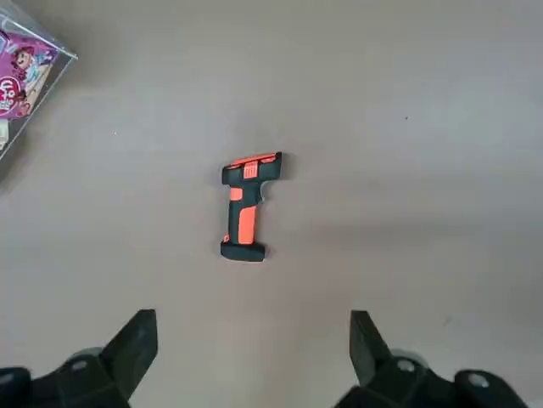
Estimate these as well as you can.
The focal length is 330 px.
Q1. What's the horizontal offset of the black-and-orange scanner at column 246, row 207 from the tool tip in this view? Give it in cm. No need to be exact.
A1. 4 centimetres left

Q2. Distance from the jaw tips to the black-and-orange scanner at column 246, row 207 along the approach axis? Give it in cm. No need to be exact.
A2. about 40 centimetres

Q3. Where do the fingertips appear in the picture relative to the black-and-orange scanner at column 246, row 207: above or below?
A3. below

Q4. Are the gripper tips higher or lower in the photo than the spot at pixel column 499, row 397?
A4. higher

